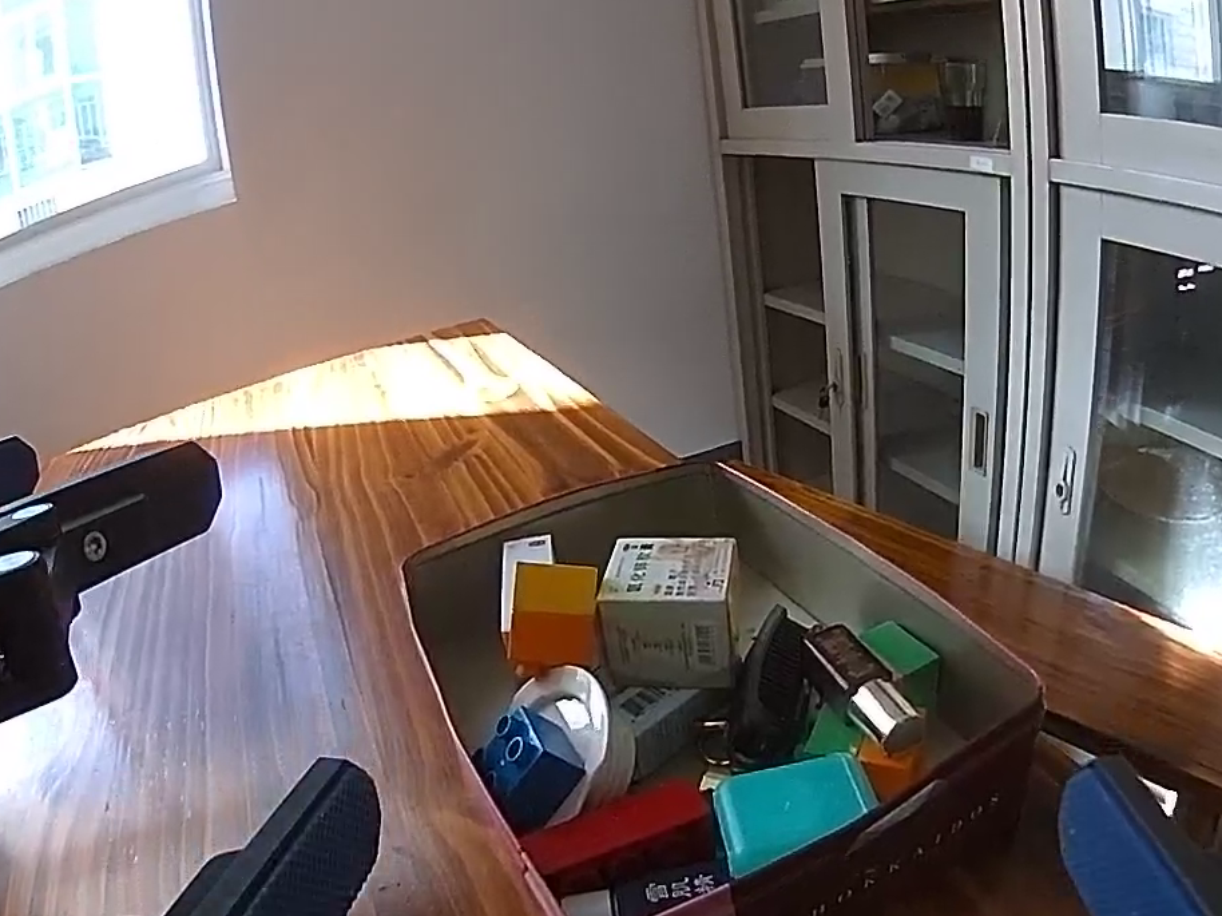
In pixel coordinates where y counts downward from the top row, which of the blue brick at [522, 758] or the orange-yellow cube at [551, 611] has the smaller y value? -> The orange-yellow cube.
To put the pink tin box at [842, 899] dead centre, is aiming the camera a bit more to the right the correct fix? -> Yes.
Does a tool sliding straight from the blue brick at [522, 758] to the teal block at [796, 809] move toward the image's right edge? -> Yes.
